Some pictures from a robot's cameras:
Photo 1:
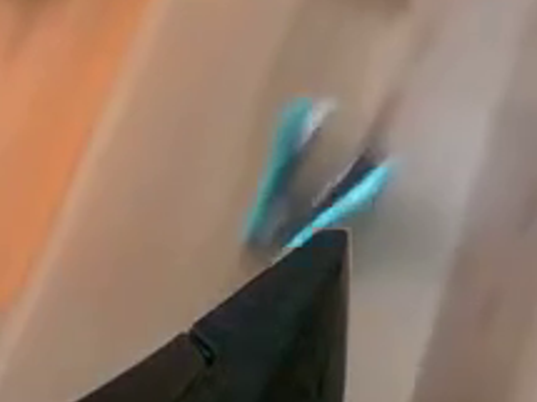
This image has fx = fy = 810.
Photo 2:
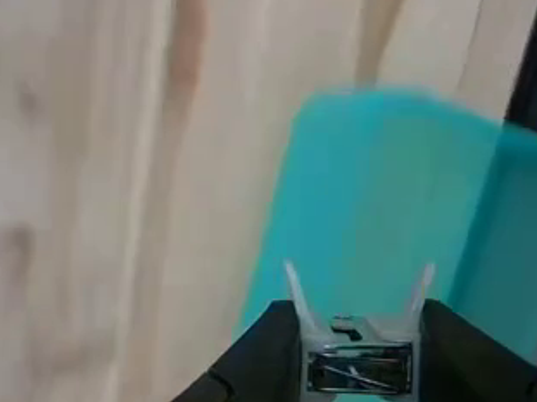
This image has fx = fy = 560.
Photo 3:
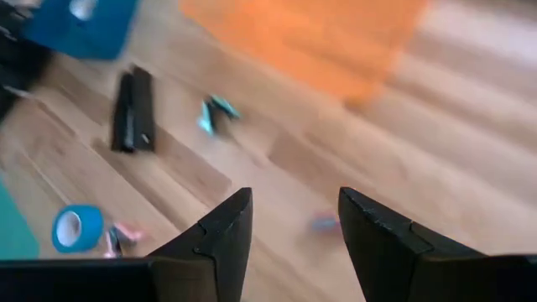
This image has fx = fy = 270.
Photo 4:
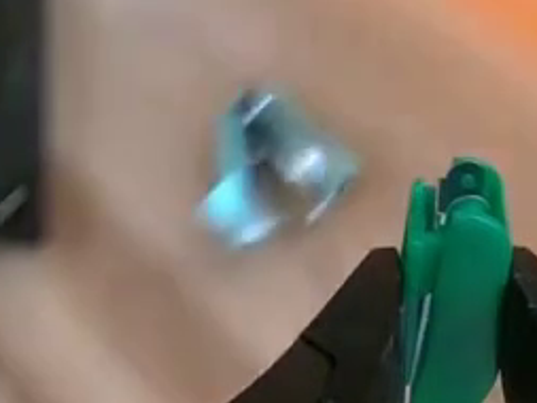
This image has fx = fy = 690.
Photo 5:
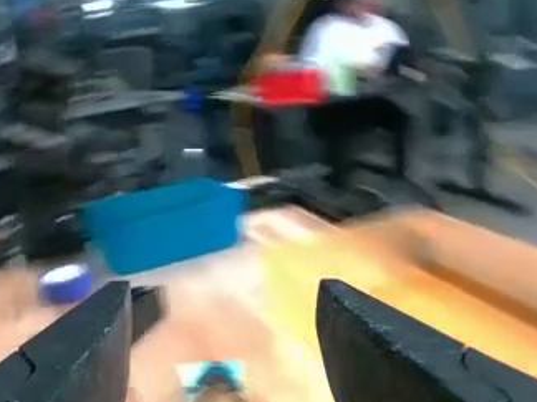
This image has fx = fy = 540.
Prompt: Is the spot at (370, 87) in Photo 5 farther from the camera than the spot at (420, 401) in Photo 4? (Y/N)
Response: Y

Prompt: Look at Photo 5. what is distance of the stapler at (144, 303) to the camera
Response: 505 mm

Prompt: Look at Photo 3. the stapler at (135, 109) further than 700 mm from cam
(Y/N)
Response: N

